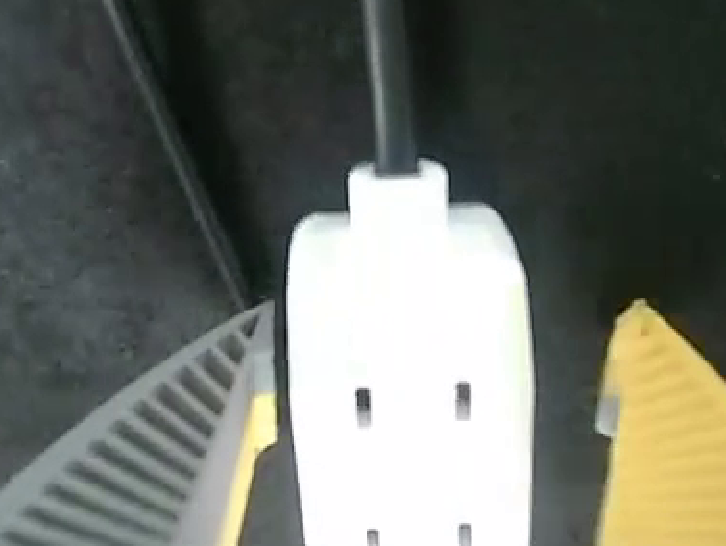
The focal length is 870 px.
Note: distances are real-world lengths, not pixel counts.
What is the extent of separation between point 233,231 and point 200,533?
0.042 metres

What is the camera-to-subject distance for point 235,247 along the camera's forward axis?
12.1 cm

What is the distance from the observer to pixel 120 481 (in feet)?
0.304

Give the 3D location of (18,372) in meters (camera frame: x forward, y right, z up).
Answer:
(0.130, -0.051, -0.015)

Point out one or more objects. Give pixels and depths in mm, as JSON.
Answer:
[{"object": "white socket block", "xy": [410, 418], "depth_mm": 107}]

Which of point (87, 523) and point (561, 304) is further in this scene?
point (561, 304)

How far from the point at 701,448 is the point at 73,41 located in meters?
0.086

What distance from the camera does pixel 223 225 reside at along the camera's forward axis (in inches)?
4.70

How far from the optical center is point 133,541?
0.086 m

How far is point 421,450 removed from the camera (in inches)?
4.29

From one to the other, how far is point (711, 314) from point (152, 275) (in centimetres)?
7.9

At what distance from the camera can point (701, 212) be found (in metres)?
0.118

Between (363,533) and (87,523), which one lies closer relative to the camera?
(87,523)

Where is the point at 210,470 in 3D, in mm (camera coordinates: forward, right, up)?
(97, -17, -21)

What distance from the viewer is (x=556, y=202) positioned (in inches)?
4.65

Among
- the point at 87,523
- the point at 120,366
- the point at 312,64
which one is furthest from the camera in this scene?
the point at 120,366

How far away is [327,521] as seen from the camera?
115 mm
